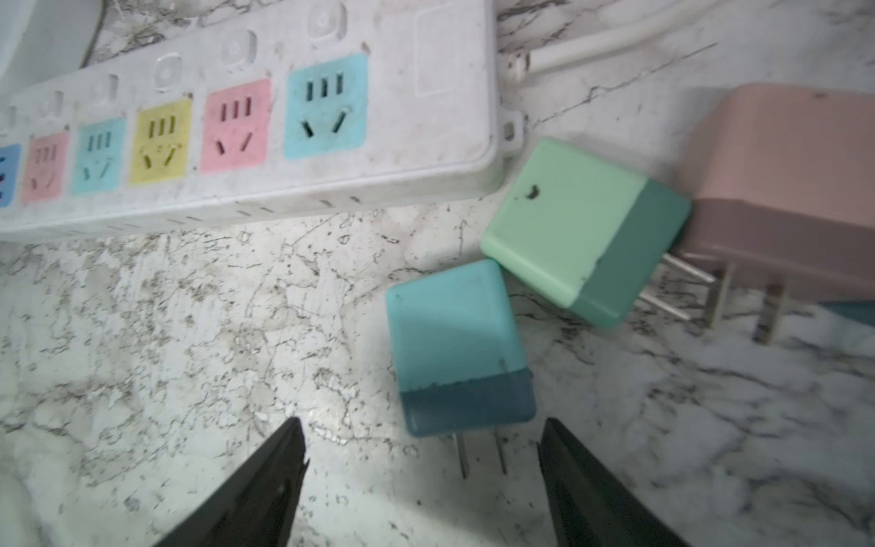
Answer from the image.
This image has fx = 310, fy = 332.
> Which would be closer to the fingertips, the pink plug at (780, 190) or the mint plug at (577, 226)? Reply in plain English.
The mint plug is the nearer one.
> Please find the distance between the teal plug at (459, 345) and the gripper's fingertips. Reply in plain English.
2.9 centimetres from the fingertips.
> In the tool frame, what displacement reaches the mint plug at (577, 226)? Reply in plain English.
The gripper should go 4.4 centimetres right, 5.7 centimetres up and 2.4 centimetres forward.
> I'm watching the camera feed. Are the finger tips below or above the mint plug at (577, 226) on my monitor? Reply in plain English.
In the camera image, the finger tips are below the mint plug at (577, 226).
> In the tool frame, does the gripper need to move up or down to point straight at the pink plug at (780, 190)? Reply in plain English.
It's up.
